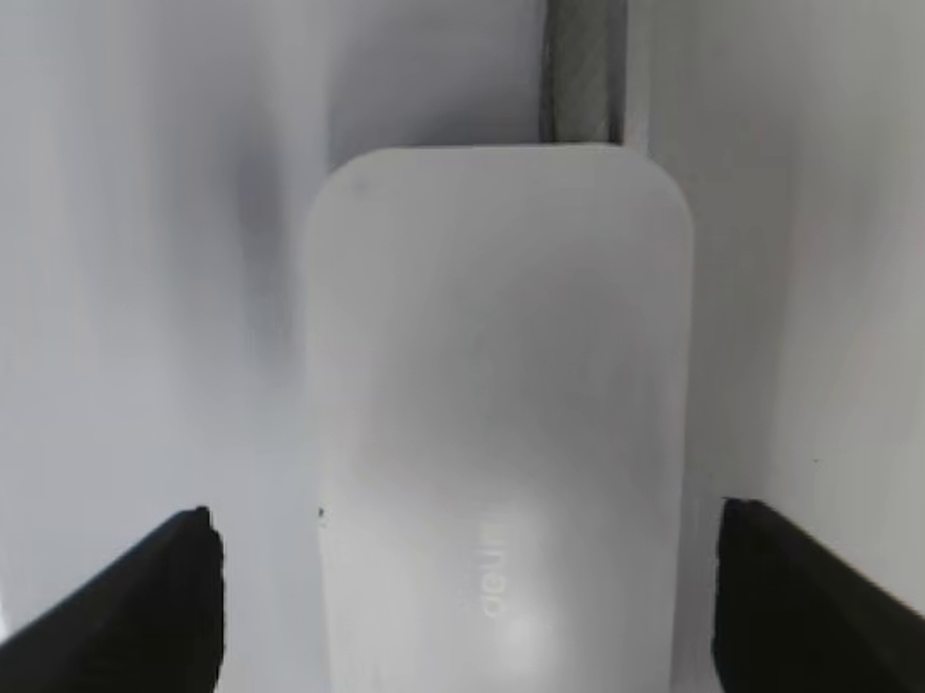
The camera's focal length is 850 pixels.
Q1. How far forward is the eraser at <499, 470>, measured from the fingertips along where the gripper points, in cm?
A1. 2.4

